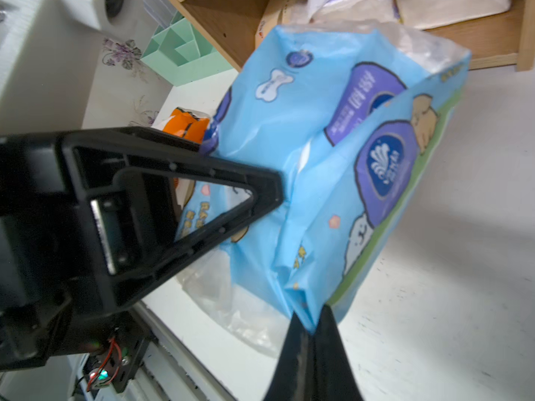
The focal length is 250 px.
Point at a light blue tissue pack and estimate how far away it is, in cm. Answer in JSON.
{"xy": [333, 112], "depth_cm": 10.8}
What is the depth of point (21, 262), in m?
0.080
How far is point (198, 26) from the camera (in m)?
0.297
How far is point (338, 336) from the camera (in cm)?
7.5
